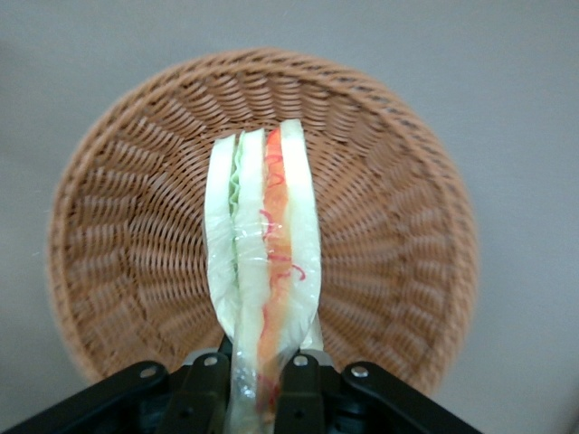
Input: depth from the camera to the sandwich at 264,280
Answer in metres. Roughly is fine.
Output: 0.13
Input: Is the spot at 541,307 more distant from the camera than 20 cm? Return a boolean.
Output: true
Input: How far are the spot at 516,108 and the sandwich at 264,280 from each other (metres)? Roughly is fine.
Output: 0.26
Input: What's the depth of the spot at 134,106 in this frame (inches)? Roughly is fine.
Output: 9
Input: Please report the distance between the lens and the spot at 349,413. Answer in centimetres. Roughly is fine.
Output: 11
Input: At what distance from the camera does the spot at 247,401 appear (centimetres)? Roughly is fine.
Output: 12
